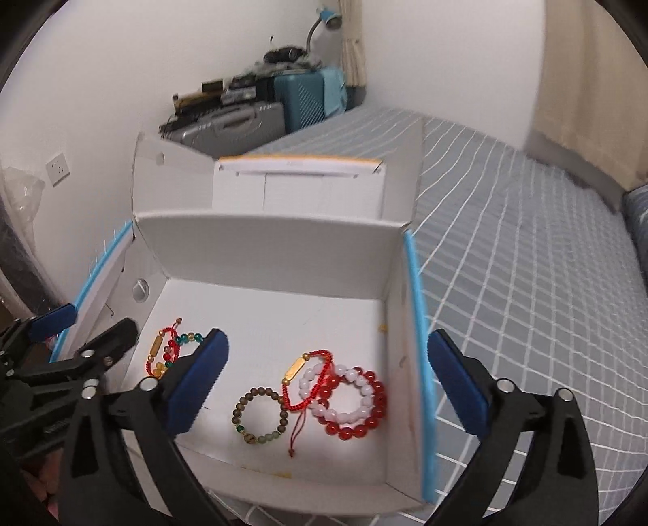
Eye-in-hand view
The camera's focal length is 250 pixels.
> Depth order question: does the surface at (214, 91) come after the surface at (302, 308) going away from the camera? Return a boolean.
true
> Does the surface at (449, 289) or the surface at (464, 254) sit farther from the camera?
surface at (464, 254)
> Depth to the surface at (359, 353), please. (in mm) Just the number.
262
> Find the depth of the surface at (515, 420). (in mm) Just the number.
46
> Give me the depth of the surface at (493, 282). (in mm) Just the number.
344
